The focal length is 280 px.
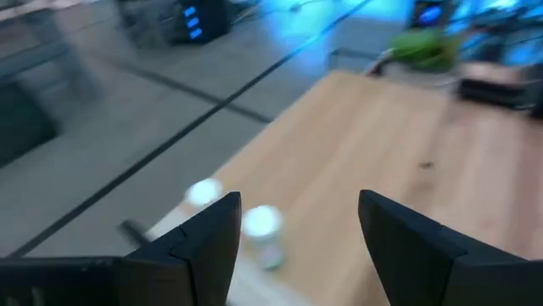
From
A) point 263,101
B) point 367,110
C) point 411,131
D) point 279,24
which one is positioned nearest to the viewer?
point 411,131

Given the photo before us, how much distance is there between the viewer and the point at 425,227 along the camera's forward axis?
72 mm

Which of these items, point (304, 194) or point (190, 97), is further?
point (190, 97)

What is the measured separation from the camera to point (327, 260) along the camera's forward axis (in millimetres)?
240

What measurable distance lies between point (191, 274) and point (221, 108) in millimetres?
2108

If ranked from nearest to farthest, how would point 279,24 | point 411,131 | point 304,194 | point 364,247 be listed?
1. point 364,247
2. point 304,194
3. point 411,131
4. point 279,24

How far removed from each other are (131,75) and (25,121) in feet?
3.272

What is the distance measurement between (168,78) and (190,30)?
723mm

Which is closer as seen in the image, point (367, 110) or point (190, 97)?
point (367, 110)

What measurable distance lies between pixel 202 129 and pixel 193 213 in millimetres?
1711

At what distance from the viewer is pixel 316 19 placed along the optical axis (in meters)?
3.177

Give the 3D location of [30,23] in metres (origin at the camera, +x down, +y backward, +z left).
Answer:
(-1.034, -2.136, 1.907)

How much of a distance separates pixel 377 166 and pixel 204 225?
27.3 centimetres

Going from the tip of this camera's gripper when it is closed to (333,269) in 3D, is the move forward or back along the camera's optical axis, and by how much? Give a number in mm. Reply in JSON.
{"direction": "forward", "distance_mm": 125}

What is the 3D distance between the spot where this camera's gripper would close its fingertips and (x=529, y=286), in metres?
0.074

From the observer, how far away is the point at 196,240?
2.61 inches

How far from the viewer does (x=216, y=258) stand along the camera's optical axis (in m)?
0.076

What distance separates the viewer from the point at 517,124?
54.4 cm

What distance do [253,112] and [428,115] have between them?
169.8 cm

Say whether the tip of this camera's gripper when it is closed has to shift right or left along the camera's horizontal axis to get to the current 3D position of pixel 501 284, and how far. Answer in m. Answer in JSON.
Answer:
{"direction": "right", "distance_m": 0.029}

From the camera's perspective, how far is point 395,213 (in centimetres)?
8.2

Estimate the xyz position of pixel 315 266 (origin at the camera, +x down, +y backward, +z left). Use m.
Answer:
(0.096, -0.238, -0.035)

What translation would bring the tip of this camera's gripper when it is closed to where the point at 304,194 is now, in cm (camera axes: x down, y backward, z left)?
(2.2, -18.6, -2.2)

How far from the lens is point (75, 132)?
2108 mm

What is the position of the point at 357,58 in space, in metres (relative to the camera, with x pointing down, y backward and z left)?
(-0.853, -2.403, -0.730)

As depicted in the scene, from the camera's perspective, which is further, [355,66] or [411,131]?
[355,66]

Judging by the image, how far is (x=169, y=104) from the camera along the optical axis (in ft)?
7.332
